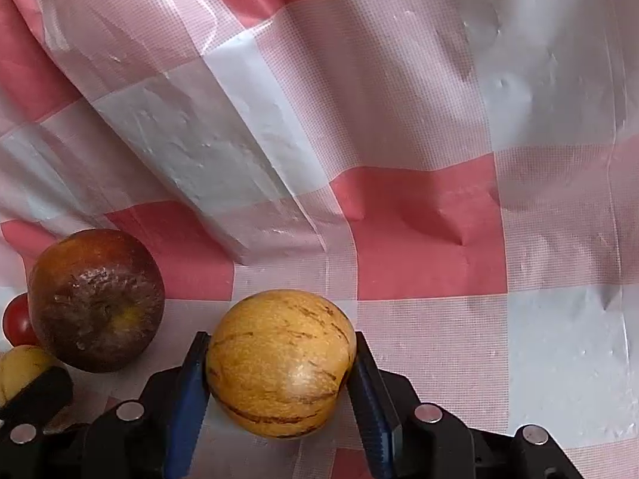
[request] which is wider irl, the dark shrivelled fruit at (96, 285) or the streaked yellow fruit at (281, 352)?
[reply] The dark shrivelled fruit
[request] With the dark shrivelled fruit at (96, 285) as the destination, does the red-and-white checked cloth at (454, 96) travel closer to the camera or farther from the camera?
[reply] Farther
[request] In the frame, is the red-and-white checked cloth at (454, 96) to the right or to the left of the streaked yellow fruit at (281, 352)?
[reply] Right
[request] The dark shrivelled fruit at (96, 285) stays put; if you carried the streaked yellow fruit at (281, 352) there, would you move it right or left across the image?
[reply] Left
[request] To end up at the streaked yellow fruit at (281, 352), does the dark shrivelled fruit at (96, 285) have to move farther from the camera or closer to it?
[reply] Closer
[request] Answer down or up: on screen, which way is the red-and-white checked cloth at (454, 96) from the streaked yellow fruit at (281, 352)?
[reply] Up
